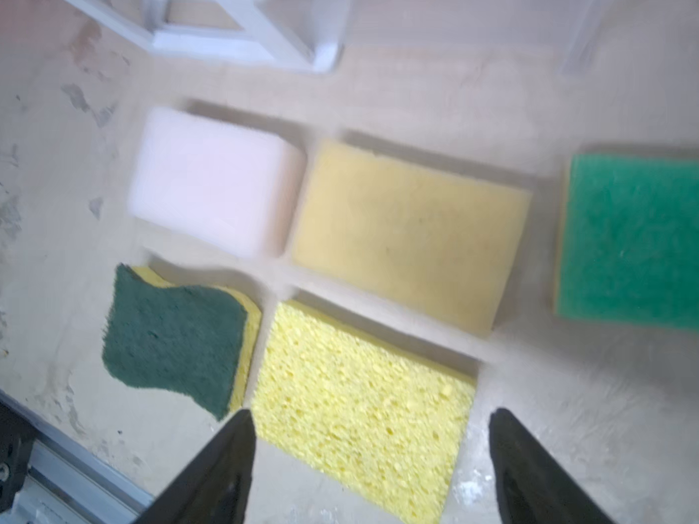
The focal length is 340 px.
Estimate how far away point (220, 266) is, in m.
0.24
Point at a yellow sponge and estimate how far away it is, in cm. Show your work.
Pixel: (356, 406)
Edge pixels: (259, 374), (455, 459)
Span in pixels = sqrt((455 - 259)^2 + (459 - 374)^2) = 214 px
Actual span ≈ 12.2 cm
Distance = focal length * actual span / span in pixels = 340 * 12.2 / 214 = 19.4 cm
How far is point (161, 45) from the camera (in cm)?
25.5
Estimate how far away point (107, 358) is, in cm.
24.1
